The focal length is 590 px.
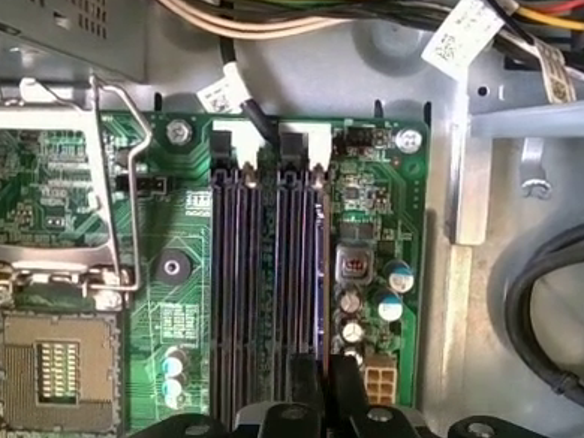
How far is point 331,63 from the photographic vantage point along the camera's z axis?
0.629ft

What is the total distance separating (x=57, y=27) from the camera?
0.397 ft

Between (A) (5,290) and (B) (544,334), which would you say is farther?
(B) (544,334)

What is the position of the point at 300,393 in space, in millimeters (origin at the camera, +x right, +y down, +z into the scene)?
(2, 44, 148)

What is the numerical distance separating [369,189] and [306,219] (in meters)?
0.023

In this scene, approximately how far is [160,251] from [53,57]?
79mm

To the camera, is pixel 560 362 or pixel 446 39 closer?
pixel 446 39

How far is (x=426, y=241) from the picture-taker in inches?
7.84

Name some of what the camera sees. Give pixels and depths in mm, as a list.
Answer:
- CPU socket [50,369]: 195 mm
- ram [322,296]: 180 mm

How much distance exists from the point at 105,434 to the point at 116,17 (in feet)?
0.438

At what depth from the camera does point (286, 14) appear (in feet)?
0.593

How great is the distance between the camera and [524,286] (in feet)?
0.656

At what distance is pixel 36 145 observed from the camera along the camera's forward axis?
0.185 m

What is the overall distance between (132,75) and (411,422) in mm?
125

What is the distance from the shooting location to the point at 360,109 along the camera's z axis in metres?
0.194

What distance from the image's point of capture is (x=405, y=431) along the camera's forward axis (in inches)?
4.50

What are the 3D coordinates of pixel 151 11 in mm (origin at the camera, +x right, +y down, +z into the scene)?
(-45, -67, 188)
